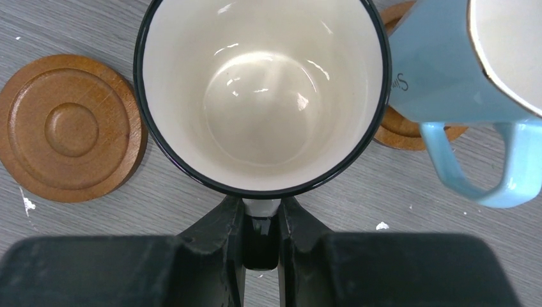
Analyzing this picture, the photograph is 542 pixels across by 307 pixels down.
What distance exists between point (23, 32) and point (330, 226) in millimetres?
279

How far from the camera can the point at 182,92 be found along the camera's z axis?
112 mm

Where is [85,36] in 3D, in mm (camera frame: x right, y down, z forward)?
(-139, -92, 209)

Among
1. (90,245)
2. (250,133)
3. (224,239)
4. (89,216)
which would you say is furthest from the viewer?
(89,216)

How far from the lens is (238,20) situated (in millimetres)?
112

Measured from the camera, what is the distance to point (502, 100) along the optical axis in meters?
0.100

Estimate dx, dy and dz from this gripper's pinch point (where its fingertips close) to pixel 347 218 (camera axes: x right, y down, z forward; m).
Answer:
(0.066, 0.031, 0.070)

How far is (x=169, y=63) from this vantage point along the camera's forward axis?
0.103 metres

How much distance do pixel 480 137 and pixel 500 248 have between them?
0.092m

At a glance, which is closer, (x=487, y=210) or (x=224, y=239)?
(x=224, y=239)

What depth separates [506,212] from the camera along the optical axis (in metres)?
0.220

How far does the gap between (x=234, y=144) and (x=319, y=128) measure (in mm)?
40

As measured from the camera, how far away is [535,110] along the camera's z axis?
96 millimetres

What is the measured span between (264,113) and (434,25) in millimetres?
81

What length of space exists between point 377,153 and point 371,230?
0.212ft

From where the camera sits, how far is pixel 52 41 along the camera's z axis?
0.209m

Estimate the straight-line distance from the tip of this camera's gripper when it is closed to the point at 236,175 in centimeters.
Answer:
4.6

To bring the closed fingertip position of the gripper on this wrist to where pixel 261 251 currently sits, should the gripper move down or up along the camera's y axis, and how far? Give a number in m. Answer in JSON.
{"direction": "down", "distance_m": 0.020}

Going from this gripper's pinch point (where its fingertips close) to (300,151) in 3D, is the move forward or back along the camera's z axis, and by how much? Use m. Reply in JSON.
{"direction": "back", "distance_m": 0.022}

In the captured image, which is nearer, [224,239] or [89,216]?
[224,239]

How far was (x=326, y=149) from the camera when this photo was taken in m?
0.110

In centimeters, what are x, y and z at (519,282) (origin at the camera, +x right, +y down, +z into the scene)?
(20.6, 10.2, 22.3)

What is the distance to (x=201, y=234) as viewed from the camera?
80mm

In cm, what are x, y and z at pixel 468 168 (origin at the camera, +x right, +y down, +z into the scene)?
(16.0, 0.9, 21.8)

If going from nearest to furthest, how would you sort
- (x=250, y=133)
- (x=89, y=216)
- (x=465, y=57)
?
1. (x=465, y=57)
2. (x=250, y=133)
3. (x=89, y=216)

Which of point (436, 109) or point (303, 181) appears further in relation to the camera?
point (436, 109)
